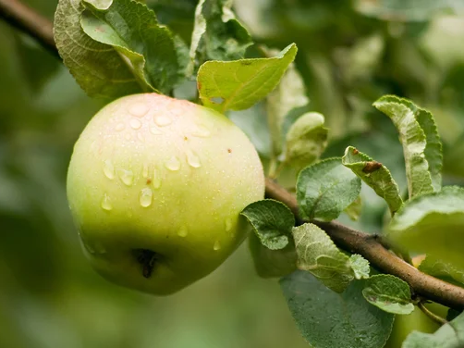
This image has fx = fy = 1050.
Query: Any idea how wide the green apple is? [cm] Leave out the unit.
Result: 6.9
